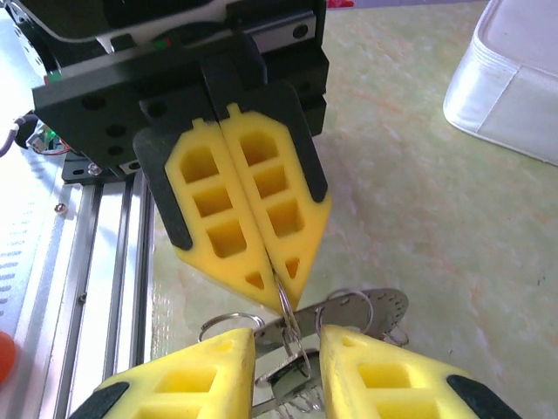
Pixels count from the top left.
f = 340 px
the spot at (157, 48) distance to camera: 11.0 cm
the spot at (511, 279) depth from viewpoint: 29.4 cm
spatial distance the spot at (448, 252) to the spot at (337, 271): 10.5 cm
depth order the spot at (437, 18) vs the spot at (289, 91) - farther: The spot at (437, 18)
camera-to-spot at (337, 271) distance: 29.6 cm
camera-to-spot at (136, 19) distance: 9.2 cm
